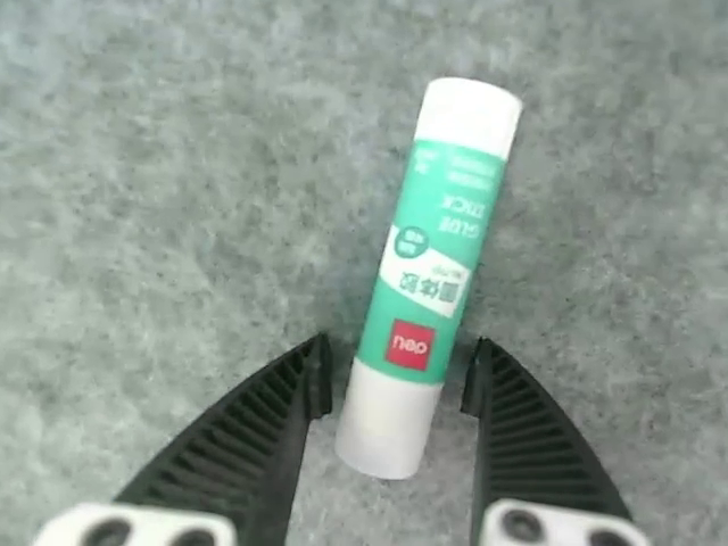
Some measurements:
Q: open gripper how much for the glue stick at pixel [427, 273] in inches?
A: 0.8
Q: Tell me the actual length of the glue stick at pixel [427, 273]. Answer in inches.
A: 3.4
